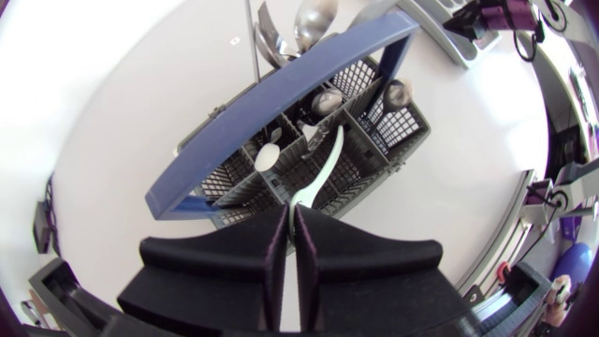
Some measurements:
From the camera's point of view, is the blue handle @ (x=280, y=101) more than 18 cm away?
no
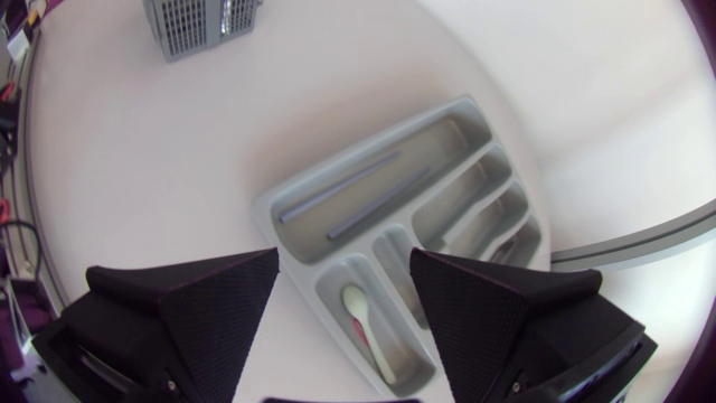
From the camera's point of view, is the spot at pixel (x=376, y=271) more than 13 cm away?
yes
